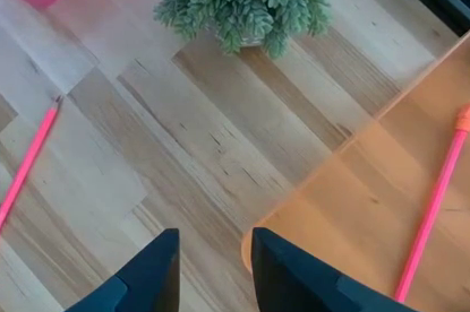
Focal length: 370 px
depth of the orange bin at x=359, y=180
Roughly is fine. Write numbers in words. -> three hundred eight millimetres
How far must I translate sideways so my jaws align with the orange bin at x=359, y=180? Roughly is fine. Write numbers in words. -> right one hundred thirty-six millimetres
